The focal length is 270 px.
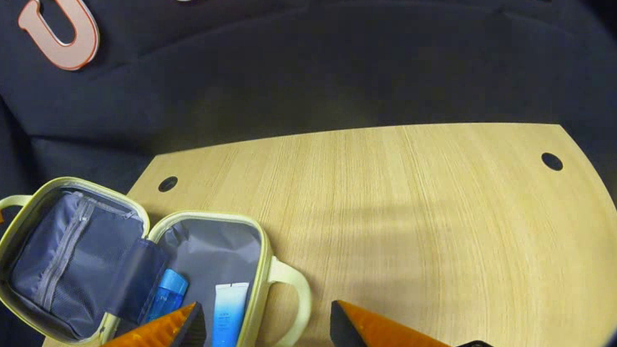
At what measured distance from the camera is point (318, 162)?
516mm

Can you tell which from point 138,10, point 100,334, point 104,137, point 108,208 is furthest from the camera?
point 104,137

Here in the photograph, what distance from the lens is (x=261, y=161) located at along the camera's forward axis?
56.1 centimetres

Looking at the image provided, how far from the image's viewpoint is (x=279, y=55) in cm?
41.7

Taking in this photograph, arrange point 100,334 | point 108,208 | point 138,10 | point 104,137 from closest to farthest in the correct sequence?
1. point 100,334
2. point 138,10
3. point 108,208
4. point 104,137

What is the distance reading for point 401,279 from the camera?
0.996 ft

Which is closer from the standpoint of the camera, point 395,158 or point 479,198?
point 479,198

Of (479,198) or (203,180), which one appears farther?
(203,180)

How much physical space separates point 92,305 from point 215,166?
42.9cm

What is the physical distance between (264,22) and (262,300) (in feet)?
1.473

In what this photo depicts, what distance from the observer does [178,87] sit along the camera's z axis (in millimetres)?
475

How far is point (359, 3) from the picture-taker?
1.069 ft

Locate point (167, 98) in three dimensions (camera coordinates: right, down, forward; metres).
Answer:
(-0.291, -0.191, 0.497)

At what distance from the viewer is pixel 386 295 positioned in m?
0.292

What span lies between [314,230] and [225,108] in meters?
0.339

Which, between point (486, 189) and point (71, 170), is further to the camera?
point (71, 170)

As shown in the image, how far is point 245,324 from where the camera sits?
0.733 ft

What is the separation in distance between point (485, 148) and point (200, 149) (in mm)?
665

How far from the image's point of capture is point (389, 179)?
441 millimetres

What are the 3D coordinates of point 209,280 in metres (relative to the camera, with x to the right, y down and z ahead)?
(-0.140, 0.177, 0.341)

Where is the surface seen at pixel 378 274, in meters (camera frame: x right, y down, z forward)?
(0.096, 0.143, 0.318)

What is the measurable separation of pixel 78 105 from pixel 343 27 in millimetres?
616

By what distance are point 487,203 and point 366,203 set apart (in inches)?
8.00
